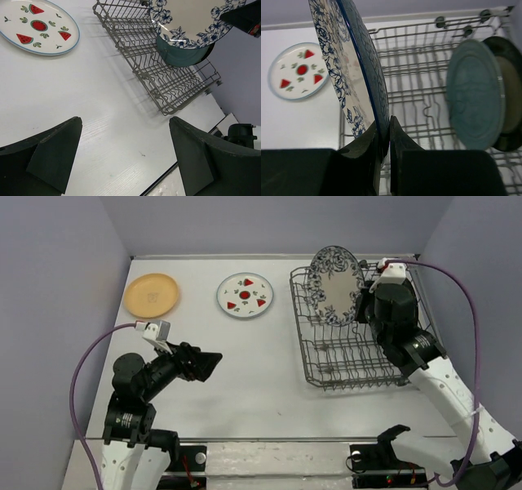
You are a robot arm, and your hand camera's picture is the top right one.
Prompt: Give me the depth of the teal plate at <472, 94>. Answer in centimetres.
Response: 30.9 cm.

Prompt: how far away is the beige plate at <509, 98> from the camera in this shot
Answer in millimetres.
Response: 264 mm.

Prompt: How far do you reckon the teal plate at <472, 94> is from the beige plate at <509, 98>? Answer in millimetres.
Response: 60 mm.

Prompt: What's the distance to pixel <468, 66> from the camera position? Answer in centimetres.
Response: 31.7 cm.

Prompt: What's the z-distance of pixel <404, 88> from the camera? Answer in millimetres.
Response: 463 mm.

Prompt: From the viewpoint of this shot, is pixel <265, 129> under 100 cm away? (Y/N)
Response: Y.

